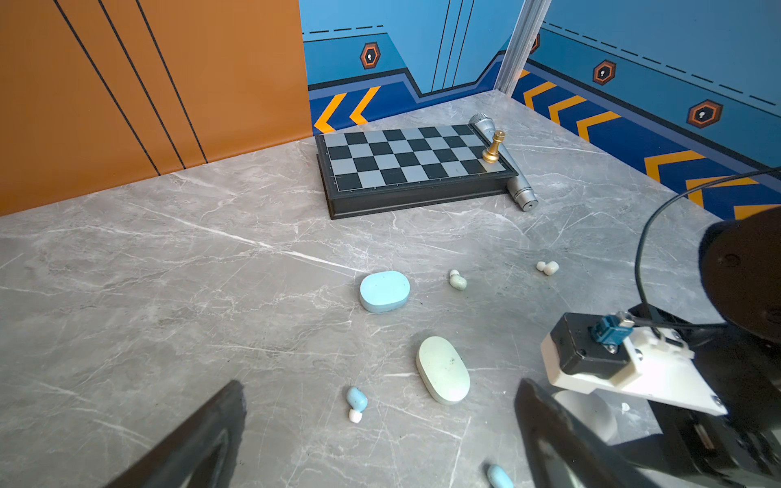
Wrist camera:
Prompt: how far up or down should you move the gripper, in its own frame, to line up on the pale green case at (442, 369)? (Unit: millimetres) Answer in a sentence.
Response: The gripper's vertical error to the pale green case at (442, 369), expressed in its own frame, is 139 millimetres down.

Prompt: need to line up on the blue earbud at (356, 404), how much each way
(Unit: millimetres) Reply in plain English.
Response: Needs 20 millimetres left and 155 millimetres down to point at the blue earbud at (356, 404).

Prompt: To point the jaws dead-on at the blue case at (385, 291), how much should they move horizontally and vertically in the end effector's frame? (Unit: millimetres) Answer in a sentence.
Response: The in-plane displacement from the gripper axis to the blue case at (385, 291) amounts to 8 millimetres right and 104 millimetres down.

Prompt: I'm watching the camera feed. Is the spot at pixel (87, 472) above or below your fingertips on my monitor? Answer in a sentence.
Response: In the picture, the spot at pixel (87, 472) is below the fingertips.

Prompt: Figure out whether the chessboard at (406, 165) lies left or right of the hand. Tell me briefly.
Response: Hmm, right.

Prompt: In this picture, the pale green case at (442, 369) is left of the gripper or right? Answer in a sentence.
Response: That's right.

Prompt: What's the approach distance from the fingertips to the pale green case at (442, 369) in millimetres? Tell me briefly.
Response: Around 123 millimetres to go.

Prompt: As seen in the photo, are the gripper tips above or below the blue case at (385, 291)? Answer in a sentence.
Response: In the photo, the gripper tips are below the blue case at (385, 291).

